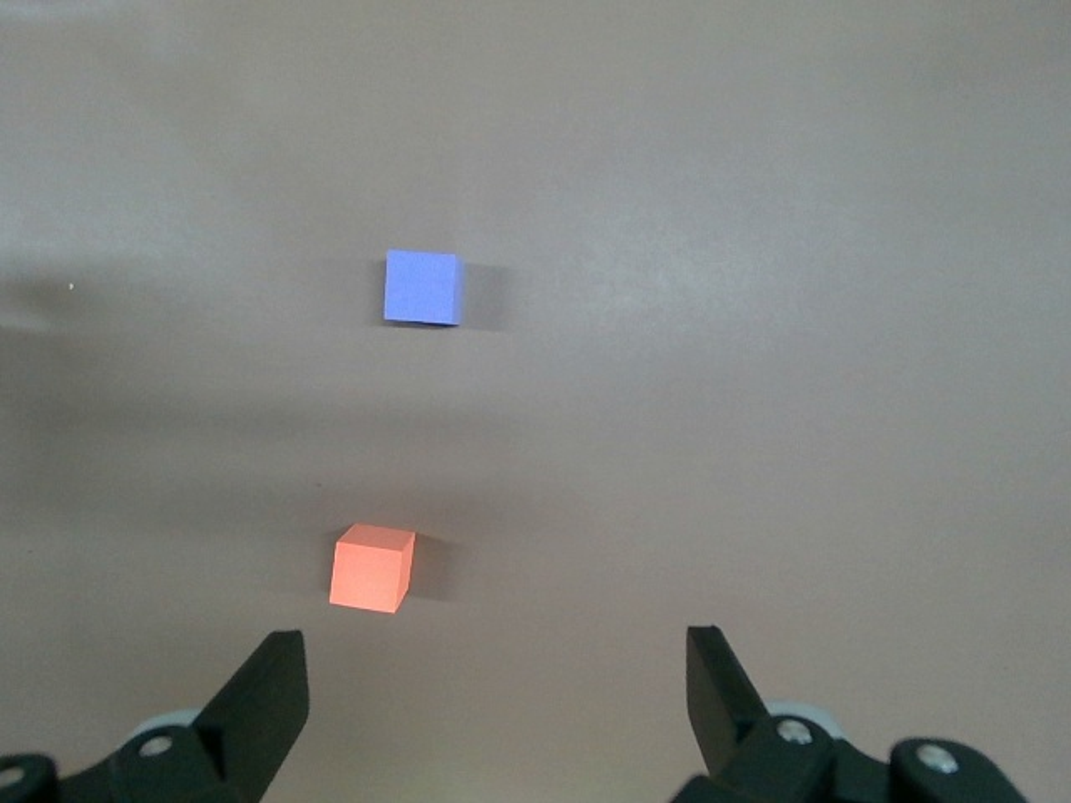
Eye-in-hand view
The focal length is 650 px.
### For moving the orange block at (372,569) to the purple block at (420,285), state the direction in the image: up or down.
up

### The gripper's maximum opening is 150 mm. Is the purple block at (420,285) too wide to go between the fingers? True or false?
False.

